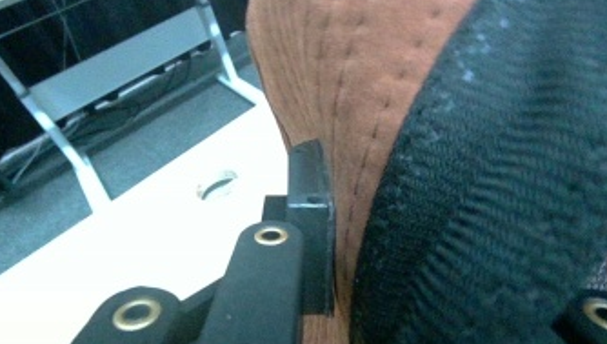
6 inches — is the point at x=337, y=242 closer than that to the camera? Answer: Yes.
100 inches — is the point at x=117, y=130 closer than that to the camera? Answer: Yes.
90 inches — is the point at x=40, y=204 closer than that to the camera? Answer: Yes.
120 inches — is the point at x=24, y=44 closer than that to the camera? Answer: Yes.
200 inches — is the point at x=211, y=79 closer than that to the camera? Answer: Yes.
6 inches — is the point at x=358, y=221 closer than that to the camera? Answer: Yes.
